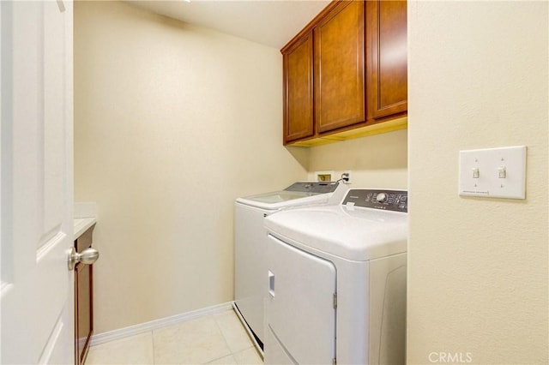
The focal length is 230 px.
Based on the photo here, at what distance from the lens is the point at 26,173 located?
389 mm

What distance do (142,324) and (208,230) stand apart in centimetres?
84

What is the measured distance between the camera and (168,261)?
1.85 metres

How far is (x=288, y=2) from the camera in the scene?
5.44 feet

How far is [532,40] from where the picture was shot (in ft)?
1.56

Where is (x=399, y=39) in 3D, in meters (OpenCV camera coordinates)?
(0.67, -0.77, 1.25)

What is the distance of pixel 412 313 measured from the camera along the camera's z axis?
28.0 inches

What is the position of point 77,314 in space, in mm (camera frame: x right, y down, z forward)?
(-1044, 699, 1226)

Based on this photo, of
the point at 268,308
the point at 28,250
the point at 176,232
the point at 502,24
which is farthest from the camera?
the point at 176,232

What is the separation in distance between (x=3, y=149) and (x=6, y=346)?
10.6 inches

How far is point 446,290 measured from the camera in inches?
24.5

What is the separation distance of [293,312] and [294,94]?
1789 millimetres

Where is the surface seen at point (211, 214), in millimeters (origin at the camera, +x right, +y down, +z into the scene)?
(-548, 280, 2008)

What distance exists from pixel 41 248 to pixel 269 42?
2.27 m

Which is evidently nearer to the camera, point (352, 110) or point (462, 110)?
point (462, 110)

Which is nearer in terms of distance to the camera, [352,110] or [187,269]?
[352,110]

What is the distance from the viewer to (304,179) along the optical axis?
8.08 ft

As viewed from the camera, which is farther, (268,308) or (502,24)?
(268,308)

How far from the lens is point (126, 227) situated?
1721 millimetres

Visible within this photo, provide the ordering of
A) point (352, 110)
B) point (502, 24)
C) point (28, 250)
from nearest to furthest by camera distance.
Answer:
point (28, 250) < point (502, 24) < point (352, 110)

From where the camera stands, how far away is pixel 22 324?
35cm

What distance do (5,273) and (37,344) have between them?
0.20m

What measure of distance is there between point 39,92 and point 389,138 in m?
1.77
